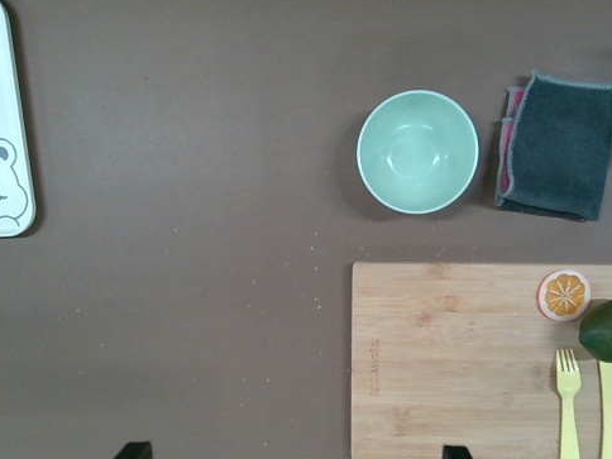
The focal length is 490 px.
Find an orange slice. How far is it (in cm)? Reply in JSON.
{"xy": [563, 296], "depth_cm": 53.6}
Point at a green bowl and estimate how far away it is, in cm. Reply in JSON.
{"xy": [416, 147], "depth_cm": 52.2}
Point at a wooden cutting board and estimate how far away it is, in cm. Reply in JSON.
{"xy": [453, 340], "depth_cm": 55.4}
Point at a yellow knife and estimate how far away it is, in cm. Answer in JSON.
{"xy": [611, 378], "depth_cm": 54.9}
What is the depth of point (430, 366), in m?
0.560
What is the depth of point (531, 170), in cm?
50.6
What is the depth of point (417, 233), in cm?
55.2
